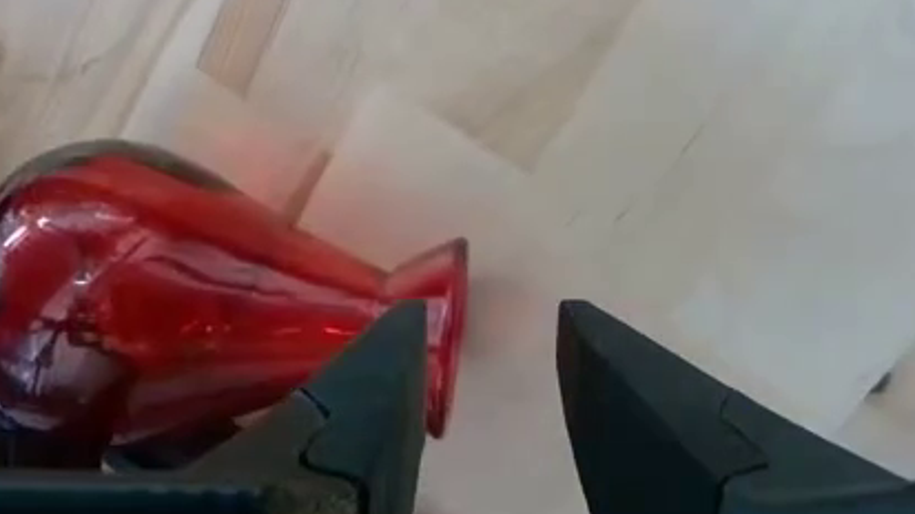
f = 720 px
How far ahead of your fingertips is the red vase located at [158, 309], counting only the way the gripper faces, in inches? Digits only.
1.3

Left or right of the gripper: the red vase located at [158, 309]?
left

